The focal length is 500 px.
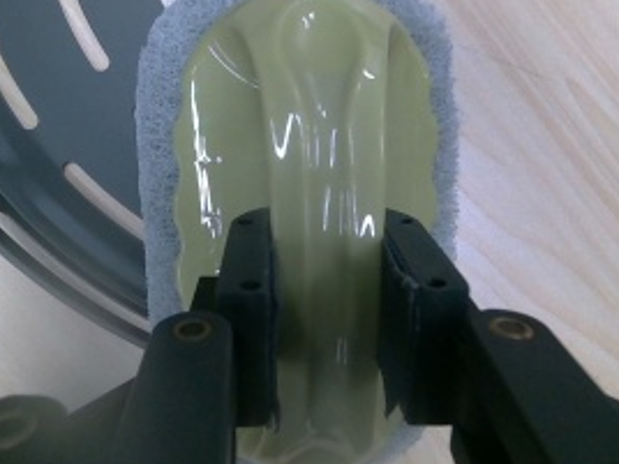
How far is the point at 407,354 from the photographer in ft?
0.268

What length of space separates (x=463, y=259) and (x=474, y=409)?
6.70 inches

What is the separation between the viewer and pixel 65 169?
21.4 cm

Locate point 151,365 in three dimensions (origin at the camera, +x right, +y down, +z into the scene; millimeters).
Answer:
(-20, 17, 63)

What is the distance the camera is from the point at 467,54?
0.740 ft

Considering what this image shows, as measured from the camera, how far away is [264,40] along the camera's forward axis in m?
0.091

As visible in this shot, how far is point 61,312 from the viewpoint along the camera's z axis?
220mm

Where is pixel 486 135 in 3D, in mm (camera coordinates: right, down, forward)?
(79, -44, 231)

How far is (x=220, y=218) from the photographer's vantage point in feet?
0.355

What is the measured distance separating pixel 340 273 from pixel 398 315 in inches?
0.52

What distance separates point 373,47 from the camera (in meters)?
0.093

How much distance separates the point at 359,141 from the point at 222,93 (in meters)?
0.030

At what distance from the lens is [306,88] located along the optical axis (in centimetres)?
9.0

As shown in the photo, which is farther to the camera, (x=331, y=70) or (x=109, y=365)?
(x=109, y=365)

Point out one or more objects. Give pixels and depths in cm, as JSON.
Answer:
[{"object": "scrubber", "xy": [308, 151], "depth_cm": 9.0}]

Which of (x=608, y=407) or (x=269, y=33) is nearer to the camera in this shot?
(x=608, y=407)

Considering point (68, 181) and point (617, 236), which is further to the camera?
point (617, 236)

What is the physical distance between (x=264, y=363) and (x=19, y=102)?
0.193 m
